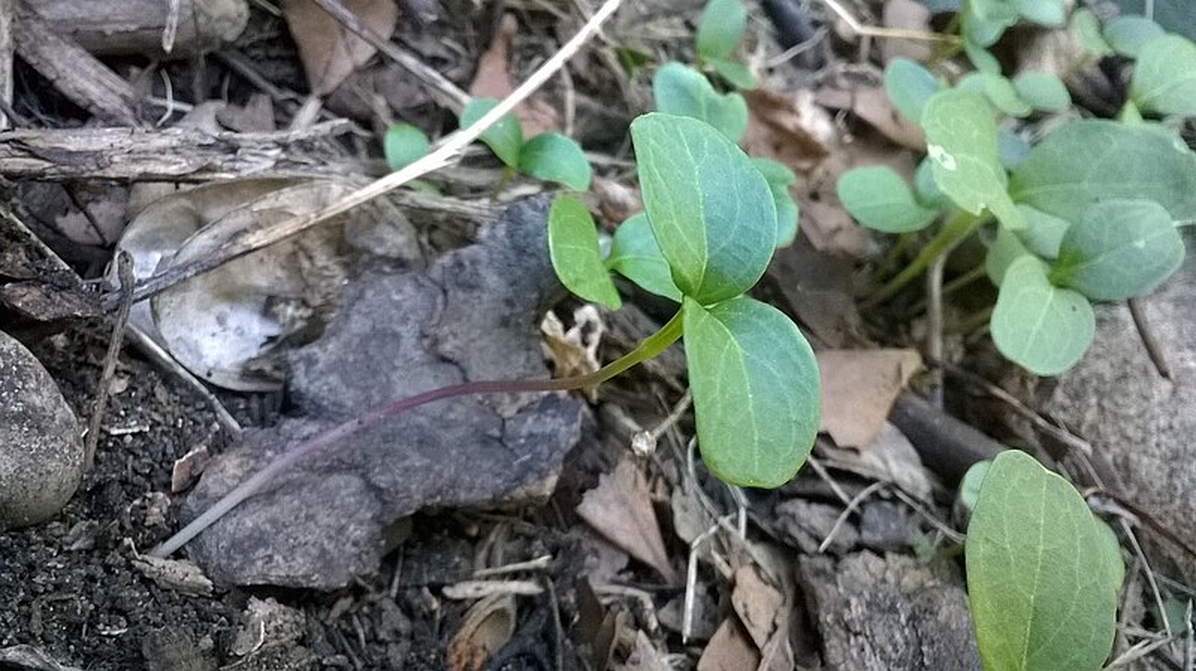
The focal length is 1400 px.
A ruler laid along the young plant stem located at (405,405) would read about 3.0 in.
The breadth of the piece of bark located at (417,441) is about 1.3 in.
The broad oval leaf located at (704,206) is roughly 0.6 in across.
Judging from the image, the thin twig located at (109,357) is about 1.2 in long.
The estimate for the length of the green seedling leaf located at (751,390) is 0.9 in.
